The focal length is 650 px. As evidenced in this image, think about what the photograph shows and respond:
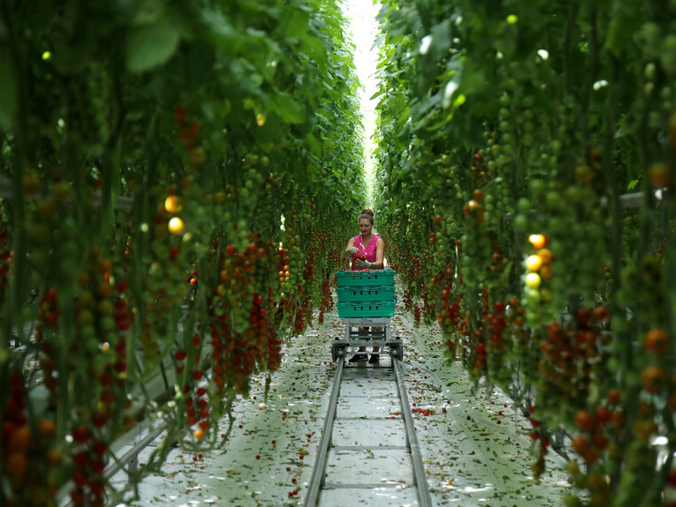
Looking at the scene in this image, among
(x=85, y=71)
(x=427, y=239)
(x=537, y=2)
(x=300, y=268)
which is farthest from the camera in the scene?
(x=427, y=239)

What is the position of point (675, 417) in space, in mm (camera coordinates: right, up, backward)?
(777, -378, -1453)

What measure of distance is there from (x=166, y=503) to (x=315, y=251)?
15.4 ft

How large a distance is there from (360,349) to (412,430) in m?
2.73

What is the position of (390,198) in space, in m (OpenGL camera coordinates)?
(0.67, 0.70, -8.30)

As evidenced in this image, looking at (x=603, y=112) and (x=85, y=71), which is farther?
(x=603, y=112)

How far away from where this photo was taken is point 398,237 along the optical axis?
12.4 m

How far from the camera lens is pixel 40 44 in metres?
1.57

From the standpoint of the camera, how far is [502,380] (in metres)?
2.20

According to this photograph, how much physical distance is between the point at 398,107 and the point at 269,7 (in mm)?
2283

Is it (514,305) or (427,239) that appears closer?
(514,305)

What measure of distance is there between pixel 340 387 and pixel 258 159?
11.7ft

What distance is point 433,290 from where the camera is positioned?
5.45 metres

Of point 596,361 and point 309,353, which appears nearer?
point 596,361

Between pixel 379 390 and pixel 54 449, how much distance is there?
15.2 feet

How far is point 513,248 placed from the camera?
2566 mm

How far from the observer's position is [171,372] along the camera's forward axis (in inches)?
119

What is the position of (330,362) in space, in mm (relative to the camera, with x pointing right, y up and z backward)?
(-82, -1159, -6850)

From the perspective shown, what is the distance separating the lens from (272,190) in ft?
12.5

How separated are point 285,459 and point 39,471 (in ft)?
9.51

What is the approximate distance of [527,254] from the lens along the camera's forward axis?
1.86 meters

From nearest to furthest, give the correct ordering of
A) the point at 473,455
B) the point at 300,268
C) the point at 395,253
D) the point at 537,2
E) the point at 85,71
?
the point at 537,2 → the point at 85,71 → the point at 473,455 → the point at 300,268 → the point at 395,253

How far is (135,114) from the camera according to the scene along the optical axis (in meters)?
1.53
